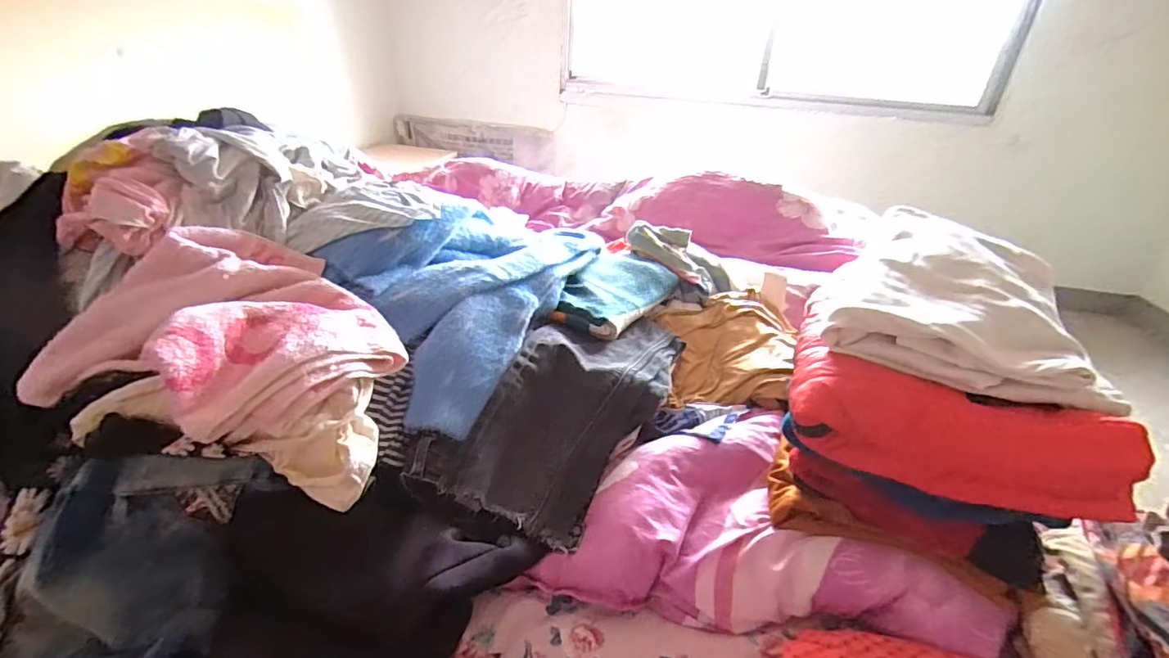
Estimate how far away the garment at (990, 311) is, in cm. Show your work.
Edge pixels: (809, 301), (1130, 404)
Physical size ~ 31.8 cm
Size in the image = sqrt((1130 - 809)**2 + (404 - 301)**2) = 337 px
Focal length ~ 520 px
Depth = focal length * physical size / size in the image = 520 * 31.8 / 337 = 49.1 cm
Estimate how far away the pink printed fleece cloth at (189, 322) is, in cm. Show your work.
Edge pixels: (18, 395), (406, 353)
Physical size ~ 38.4 cm
Size in the image = sqrt((406 - 18)**2 + (395 - 353)**2) = 390 px
Depth = focal length * physical size / size in the image = 520 * 38.4 / 390 = 51.2 cm
